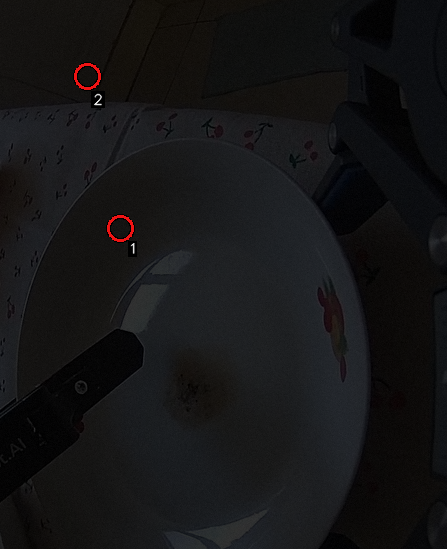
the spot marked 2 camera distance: 1204mm.
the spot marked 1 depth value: 194mm.
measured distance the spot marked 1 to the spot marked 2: 1180mm.
